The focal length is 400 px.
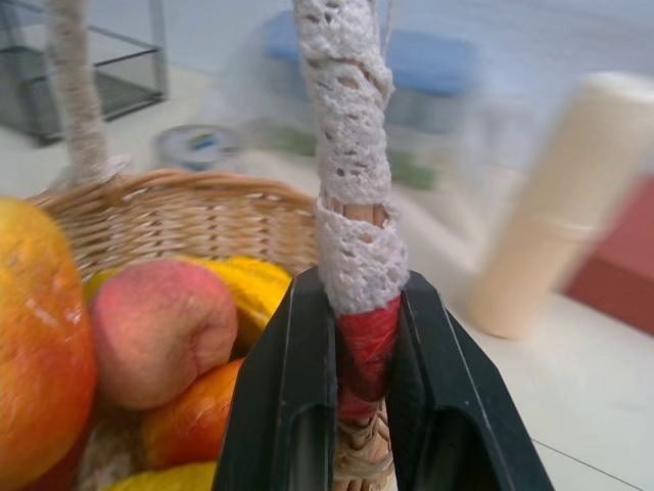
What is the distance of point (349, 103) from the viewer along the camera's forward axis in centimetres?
6.2

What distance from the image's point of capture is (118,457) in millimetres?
174

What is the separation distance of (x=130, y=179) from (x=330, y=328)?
8.07 inches

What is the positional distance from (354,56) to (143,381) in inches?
6.04

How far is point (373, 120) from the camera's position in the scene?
0.064 m

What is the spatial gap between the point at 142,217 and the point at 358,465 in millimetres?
200

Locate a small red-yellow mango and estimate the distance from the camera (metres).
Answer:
(41, 338), 0.131 metres

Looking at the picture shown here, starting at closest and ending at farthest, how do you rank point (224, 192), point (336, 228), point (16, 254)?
point (336, 228) → point (16, 254) → point (224, 192)

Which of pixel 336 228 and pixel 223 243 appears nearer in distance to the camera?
pixel 336 228

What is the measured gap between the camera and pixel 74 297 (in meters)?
0.152

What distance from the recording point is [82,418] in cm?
14.4

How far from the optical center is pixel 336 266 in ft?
0.214

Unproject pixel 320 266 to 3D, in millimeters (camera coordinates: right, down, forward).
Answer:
(0, 4, 69)

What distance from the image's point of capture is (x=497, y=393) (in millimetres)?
59

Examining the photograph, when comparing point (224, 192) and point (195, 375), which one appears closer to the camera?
point (195, 375)

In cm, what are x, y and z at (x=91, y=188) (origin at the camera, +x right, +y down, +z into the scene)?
(-12.5, -3.0, 21.7)

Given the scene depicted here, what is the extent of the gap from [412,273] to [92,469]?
175mm

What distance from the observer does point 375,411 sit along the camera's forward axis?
81mm
